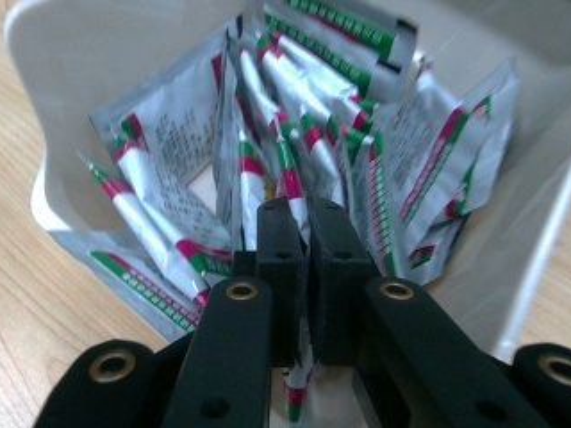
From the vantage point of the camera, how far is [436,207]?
11.3cm

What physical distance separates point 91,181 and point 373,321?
0.117 meters

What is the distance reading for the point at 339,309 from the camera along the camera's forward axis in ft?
0.261

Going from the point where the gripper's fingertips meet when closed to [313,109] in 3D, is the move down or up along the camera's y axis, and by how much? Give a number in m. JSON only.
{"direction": "up", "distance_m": 0.045}

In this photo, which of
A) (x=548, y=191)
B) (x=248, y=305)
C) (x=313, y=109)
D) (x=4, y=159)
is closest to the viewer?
(x=248, y=305)

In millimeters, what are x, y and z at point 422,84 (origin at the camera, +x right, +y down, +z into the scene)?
(49, -47, 143)

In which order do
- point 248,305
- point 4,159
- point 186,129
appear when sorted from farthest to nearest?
point 4,159
point 186,129
point 248,305

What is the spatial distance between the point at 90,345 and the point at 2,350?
0.035m

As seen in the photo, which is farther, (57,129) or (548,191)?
(57,129)

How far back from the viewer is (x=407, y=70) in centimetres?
15.6

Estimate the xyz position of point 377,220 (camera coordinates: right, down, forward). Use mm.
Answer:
(23, 2, 100)

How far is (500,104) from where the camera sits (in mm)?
149

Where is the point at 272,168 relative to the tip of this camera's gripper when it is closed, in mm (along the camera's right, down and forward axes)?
(-5, -22, 19)

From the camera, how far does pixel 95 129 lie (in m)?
0.135

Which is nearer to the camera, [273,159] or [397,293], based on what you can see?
[397,293]

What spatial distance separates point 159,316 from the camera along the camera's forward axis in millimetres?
100

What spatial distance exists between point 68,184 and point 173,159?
51 millimetres

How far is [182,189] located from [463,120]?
9.3cm

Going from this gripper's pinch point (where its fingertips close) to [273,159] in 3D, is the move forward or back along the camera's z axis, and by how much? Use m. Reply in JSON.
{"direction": "forward", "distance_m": 0.020}

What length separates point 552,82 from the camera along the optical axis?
145mm

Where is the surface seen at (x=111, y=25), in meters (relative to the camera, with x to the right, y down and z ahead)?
(-0.055, -0.060, 0.119)

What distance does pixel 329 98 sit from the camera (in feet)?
0.511

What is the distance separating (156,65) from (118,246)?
0.072m

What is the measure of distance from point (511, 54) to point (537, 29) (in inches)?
0.45

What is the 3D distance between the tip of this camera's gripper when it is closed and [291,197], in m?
0.011

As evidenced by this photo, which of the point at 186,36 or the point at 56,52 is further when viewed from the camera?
the point at 186,36

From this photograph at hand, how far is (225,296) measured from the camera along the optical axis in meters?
0.070
